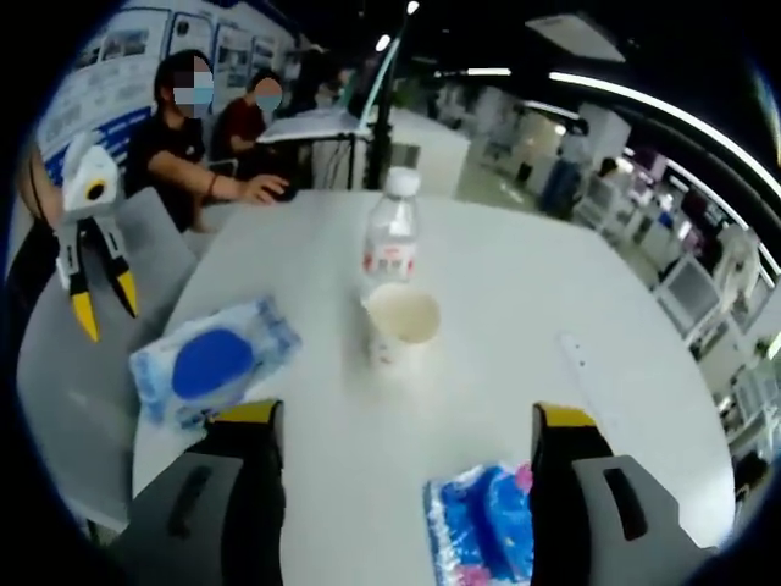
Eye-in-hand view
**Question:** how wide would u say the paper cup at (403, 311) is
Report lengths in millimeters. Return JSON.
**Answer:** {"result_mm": 61}

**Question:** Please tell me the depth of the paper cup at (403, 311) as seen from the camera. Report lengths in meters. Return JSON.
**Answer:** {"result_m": 0.265}

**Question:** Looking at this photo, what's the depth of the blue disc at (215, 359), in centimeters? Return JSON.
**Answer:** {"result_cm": 21.8}

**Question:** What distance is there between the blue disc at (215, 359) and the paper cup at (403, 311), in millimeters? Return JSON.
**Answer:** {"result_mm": 214}

